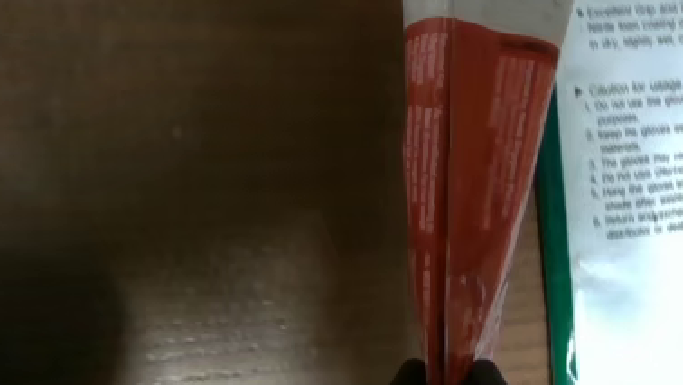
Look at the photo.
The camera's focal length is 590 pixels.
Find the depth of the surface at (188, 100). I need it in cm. Around 13.2 centimeters.
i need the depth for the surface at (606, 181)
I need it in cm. The surface at (606, 181) sits about 13.3 centimeters away.
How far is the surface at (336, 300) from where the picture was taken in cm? I'd say 13.9 centimeters.
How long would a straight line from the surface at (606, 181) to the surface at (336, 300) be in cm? Around 7.0 centimeters, point to point.
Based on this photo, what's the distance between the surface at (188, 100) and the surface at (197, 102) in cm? Straight line: 0.2 centimeters.
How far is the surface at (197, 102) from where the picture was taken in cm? 13.3 centimeters.
